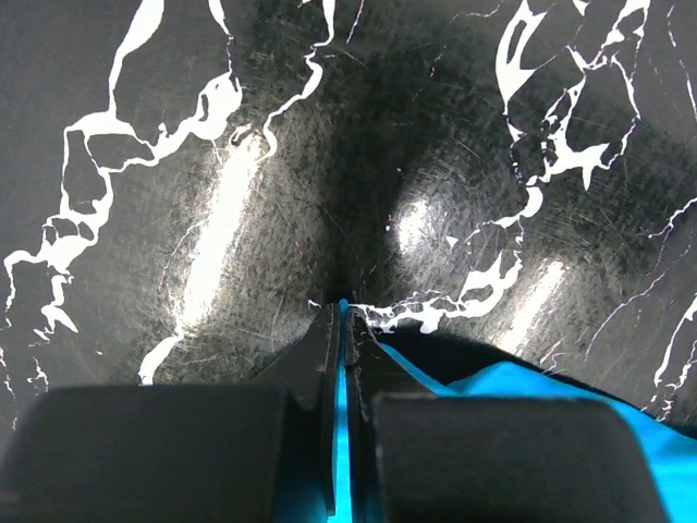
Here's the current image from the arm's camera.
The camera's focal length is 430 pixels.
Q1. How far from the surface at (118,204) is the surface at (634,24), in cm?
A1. 16.4 centimeters

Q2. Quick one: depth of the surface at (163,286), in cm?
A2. 14.7 centimeters

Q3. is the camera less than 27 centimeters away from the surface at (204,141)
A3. yes

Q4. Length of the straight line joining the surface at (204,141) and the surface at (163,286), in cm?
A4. 5.3 centimeters

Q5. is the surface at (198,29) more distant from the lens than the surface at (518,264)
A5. no

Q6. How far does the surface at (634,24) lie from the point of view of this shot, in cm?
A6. 11.9 centimeters

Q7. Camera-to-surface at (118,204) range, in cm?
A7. 13.6 centimeters

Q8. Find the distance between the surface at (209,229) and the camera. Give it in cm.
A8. 13.9 centimeters

